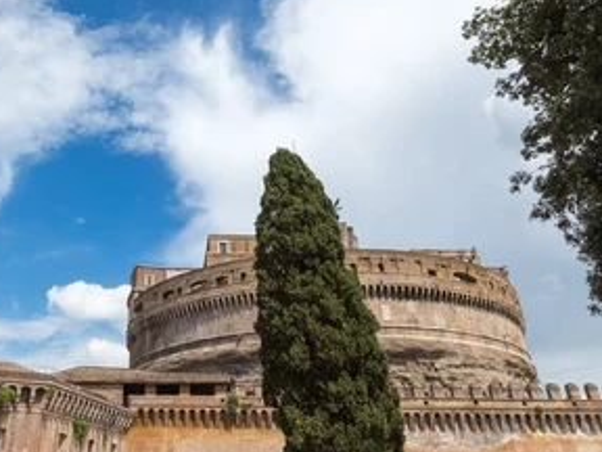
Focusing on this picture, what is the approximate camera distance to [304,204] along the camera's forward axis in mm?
18752

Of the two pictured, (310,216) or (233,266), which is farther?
(233,266)

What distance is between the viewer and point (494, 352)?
4544 cm

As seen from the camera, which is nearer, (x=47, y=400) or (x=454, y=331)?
(x=47, y=400)

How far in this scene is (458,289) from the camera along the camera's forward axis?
1774 inches

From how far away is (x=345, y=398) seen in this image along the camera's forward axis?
16479 millimetres

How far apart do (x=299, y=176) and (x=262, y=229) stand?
2.26 m

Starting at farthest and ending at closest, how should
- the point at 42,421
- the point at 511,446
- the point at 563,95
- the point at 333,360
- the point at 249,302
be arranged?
the point at 249,302 > the point at 511,446 > the point at 42,421 > the point at 333,360 > the point at 563,95

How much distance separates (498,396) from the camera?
114 ft

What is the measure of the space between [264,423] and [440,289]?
18545 millimetres

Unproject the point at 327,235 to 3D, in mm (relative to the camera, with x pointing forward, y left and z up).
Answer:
(18419, -649, -269)

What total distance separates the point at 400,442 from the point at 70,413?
14.8 metres

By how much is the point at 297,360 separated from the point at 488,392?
842 inches

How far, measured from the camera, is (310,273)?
1775 cm

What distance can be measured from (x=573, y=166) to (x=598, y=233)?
147cm

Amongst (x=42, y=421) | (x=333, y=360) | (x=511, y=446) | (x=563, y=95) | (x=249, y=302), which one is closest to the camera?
(x=563, y=95)

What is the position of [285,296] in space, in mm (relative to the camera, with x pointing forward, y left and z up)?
(17573, 605, -2069)

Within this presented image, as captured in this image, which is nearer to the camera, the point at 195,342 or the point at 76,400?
the point at 76,400

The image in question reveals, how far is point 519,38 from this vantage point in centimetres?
1442

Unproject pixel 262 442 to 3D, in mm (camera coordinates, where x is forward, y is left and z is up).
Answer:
(30672, 2255, -11178)

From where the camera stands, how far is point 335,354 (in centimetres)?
1665

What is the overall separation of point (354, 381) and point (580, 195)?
7367 mm

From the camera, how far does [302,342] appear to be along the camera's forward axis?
54.9ft
